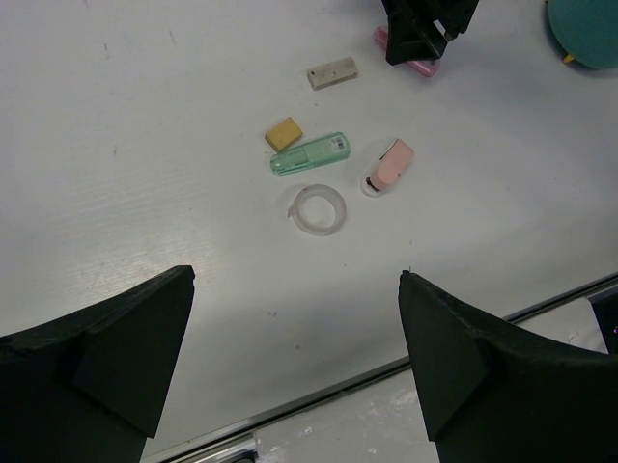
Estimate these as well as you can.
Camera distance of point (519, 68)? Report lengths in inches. That's 18.7 in.
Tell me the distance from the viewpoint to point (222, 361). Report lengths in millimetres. 345 mm or so.
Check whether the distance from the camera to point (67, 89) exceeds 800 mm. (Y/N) N
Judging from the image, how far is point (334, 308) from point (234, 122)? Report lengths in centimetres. Roughly 21.2 cm in a straight line.
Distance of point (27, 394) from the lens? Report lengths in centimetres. It's about 6.4 cm away.
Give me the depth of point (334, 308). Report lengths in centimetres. Roughly 37.6 cm from the viewpoint.
